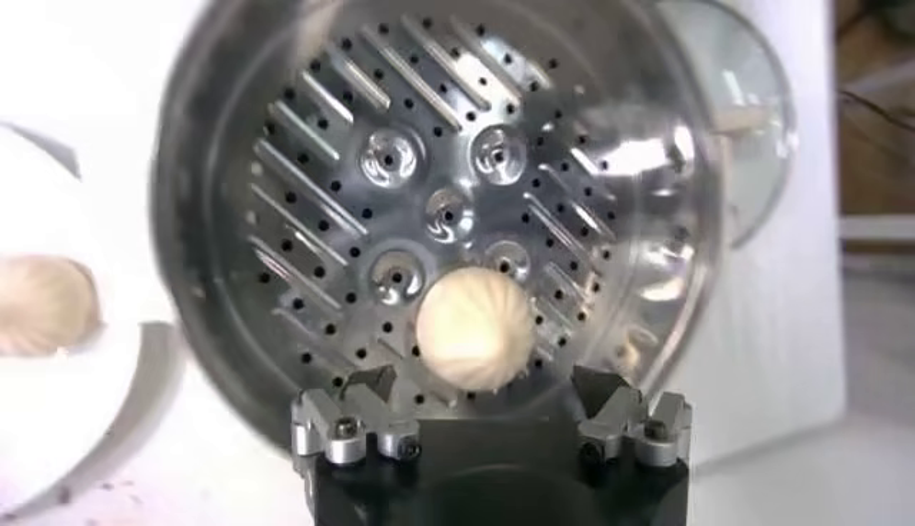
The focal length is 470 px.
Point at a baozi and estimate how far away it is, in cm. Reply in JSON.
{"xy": [475, 329], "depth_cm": 26.9}
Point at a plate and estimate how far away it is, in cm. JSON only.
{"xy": [85, 413], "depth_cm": 35.7}
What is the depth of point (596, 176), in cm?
33.2
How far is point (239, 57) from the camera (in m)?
0.227
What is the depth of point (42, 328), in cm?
35.0
